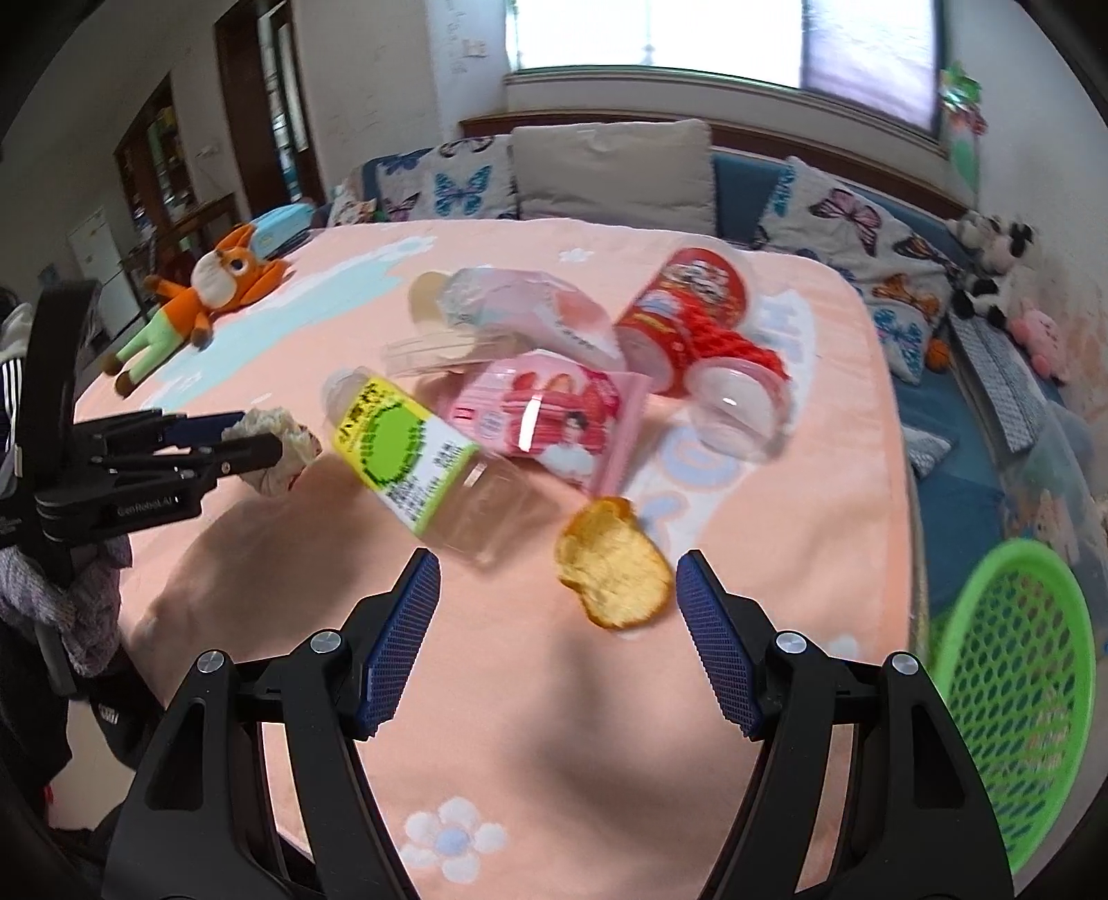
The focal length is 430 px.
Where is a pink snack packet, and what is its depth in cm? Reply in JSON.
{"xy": [537, 404], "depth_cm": 23.1}
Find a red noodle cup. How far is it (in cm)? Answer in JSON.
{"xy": [656, 348], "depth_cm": 25.8}
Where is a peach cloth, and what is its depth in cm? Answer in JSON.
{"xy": [586, 761], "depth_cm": 14.1}
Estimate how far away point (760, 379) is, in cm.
22.0
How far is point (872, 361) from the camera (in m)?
0.318
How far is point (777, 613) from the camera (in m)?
0.180
